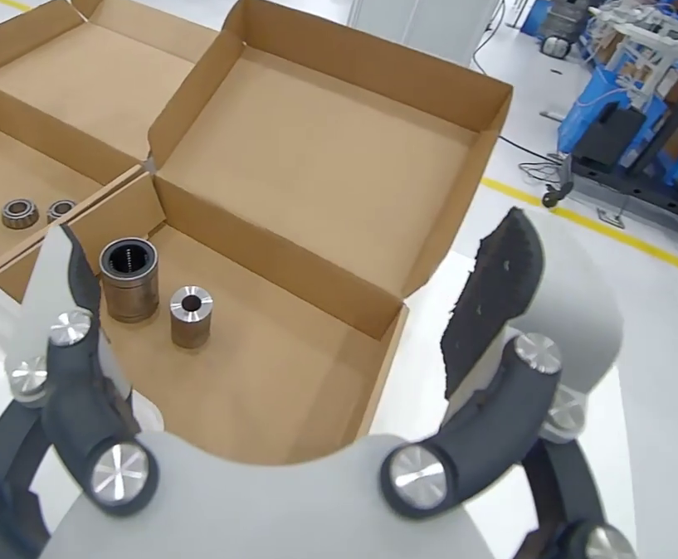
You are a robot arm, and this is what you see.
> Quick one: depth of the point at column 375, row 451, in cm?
6.9 centimeters
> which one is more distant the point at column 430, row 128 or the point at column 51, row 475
the point at column 430, row 128
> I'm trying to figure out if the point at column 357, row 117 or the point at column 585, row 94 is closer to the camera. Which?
the point at column 357, row 117
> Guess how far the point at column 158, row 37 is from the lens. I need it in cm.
53.9 centimeters
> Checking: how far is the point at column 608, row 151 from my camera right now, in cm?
218.5 centimeters
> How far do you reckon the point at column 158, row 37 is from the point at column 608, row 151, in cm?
242.1 centimeters
